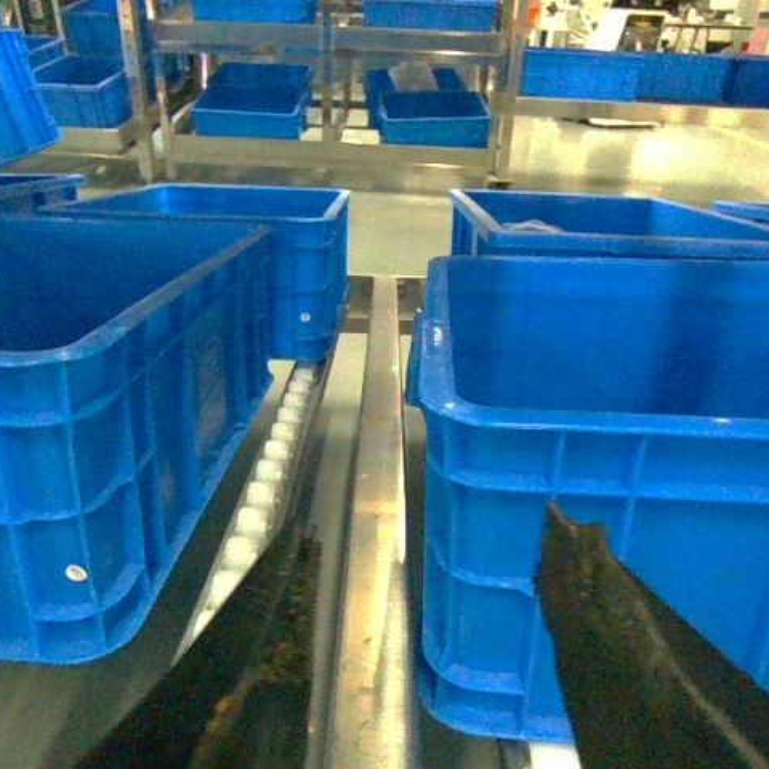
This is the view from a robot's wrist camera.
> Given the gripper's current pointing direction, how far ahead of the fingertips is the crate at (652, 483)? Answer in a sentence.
Along the gripper's pointing direction, the crate at (652, 483) lies ahead of the fingertips by 11.3 cm.
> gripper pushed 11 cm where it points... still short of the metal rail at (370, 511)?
yep
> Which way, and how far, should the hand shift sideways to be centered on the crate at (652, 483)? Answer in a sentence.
Measured left/right from the fingertips, the crate at (652, 483) sits 9.4 cm right.
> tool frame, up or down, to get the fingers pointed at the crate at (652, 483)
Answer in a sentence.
In the gripper's frame, pointing straight at the crate at (652, 483) requires the gripper to move down.
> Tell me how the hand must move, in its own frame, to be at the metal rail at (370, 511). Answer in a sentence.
In the end effector's own frame, reaching the metal rail at (370, 511) takes a move of 1.0 cm left, 22.3 cm down and 27.0 cm forward.
